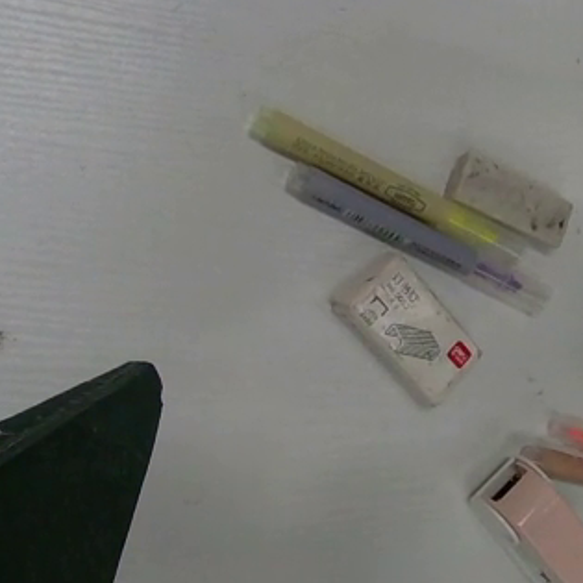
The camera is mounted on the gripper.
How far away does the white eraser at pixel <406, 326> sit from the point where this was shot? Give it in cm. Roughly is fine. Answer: ~27 cm
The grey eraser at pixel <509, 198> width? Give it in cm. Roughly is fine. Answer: ~2 cm
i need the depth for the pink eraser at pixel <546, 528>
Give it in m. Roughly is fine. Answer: ~0.28 m
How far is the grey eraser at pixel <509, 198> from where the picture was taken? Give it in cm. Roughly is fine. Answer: ~29 cm
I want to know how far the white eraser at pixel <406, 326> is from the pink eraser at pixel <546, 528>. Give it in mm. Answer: ~97 mm
